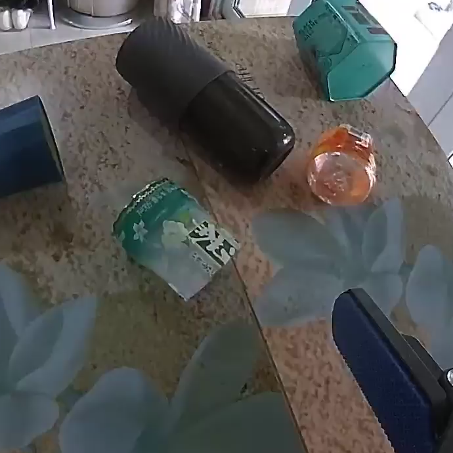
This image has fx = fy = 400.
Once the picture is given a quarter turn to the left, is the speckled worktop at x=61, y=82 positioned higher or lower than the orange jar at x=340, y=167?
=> Lower.
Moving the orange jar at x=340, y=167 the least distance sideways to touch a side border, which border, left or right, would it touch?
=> Right.
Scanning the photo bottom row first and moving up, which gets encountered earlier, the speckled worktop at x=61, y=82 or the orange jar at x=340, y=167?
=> The orange jar.
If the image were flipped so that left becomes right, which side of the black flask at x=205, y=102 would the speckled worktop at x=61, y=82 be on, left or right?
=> Right.
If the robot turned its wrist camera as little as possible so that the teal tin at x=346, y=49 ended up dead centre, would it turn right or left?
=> Right.
